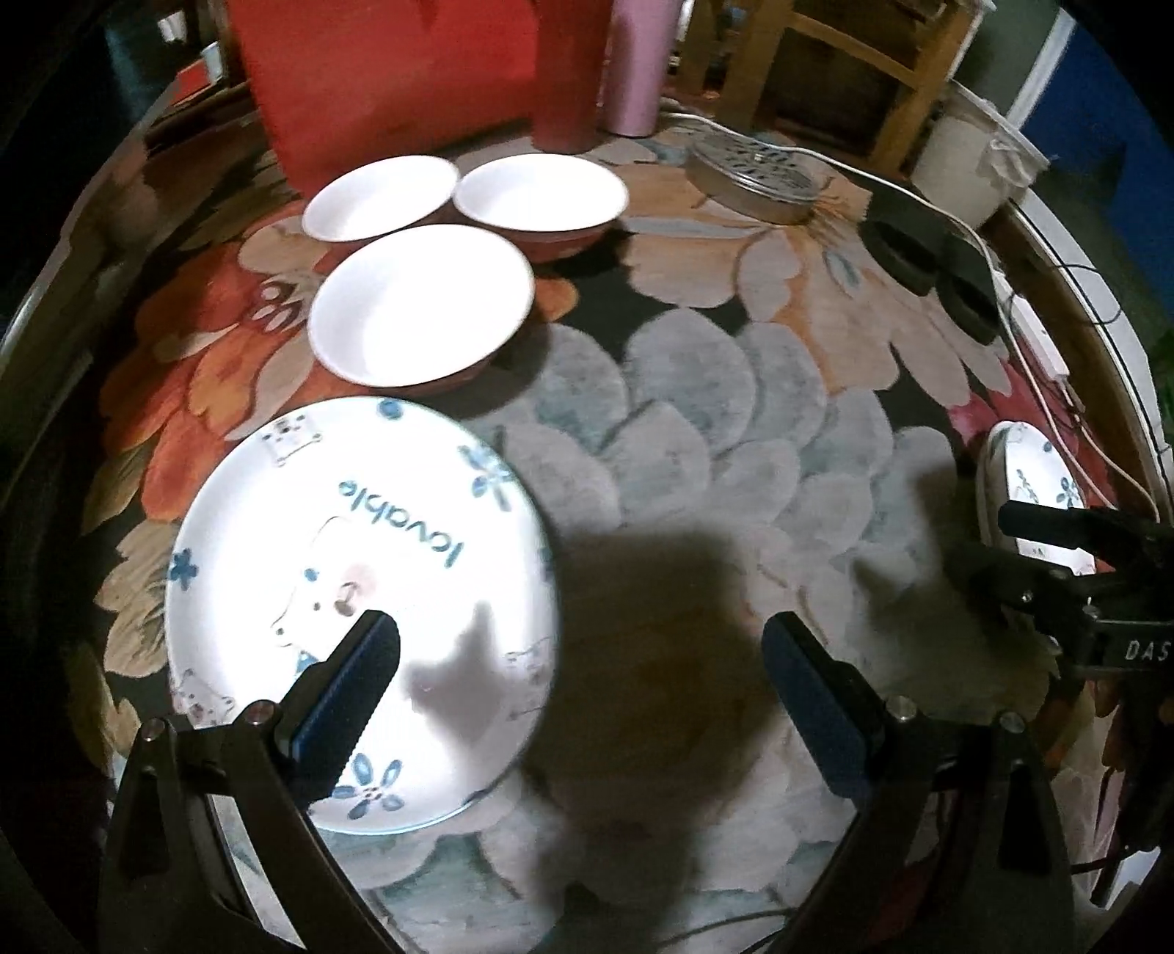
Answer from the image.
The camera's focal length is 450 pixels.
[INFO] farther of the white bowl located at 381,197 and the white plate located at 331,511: white bowl
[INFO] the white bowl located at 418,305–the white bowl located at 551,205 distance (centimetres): 12.8
